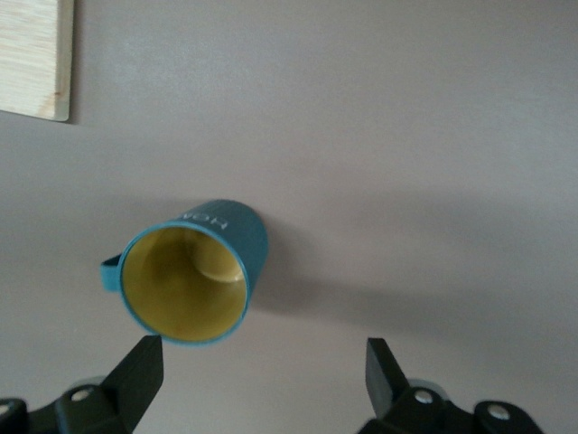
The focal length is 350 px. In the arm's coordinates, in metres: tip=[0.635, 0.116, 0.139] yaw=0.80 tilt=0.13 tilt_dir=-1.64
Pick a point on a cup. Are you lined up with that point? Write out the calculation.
Cup: pixel (185, 275)
Spot straight below the gripper: (292, 256)
Error right in the image ~ -0.087 m
Error up in the image ~ -0.011 m
Image right, in the arm's axes = (cos(yaw), sin(yaw)) = (cos(0.80), sin(0.80)) = (0.697, 0.717)
Image up, in the arm's axes = (-sin(yaw), cos(yaw)) = (-0.717, 0.697)
Move = error right * image right + error up * image up = -0.087 * (0.697, 0.717) + (-0.011) * (-0.717, 0.697) = (-0.053, -0.070) m
New position = tip + move = (0.635, 0.116) + (-0.053, -0.070) = (0.582, 0.046) m
Distance to move = sqrt((-0.053)**2 + (-0.070)**2) = 0.088 m
Lined up (within 0.02 m)? 0.088 >= 0.02, so no
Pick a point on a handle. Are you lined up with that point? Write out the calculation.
Handle: pixel (109, 267)
Spot straight below the gripper: (292, 256)
Error right in the image ~ -0.117 m
Error up in the image ~ 0.014 m (as if seen from straight overhead; perspective puts the point's pixel below the landing spot)
Image right, in the arm's axes = (cos(yaw), sin(yaw)) = (cos(0.80), sin(0.80)) = (0.697, 0.717)
Image up, in the arm's axes = (-sin(yaw), cos(yaw)) = (-0.717, 0.697)
Move = error right * image right + error up * image up = -0.117 * (0.697, 0.717) + 0.014 * (-0.717, 0.697) = (-0.092, -0.074) m
New position = tip + move = (0.635, 0.116) + (-0.092, -0.074) = (0.543, 0.042) m
Distance to move = sqrt((-0.092)**2 + (-0.074)**2) = 0.118 m
Lined up (within 0.02 m)? 0.118 >= 0.02, so no
